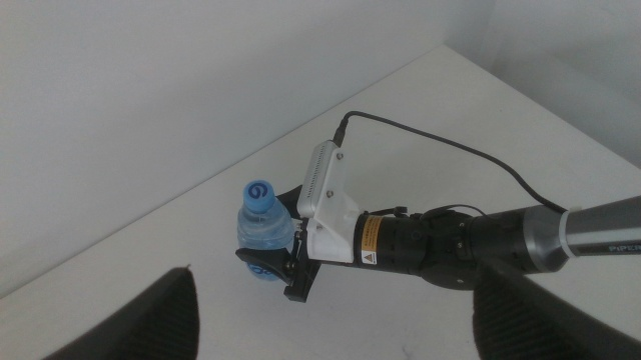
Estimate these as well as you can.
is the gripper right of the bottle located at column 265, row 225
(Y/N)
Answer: Y
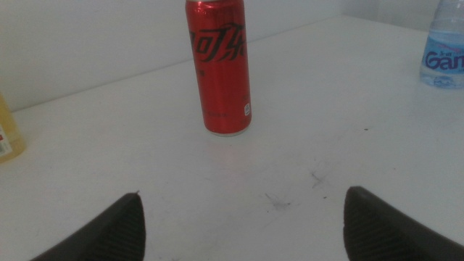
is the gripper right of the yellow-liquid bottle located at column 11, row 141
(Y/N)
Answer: Y
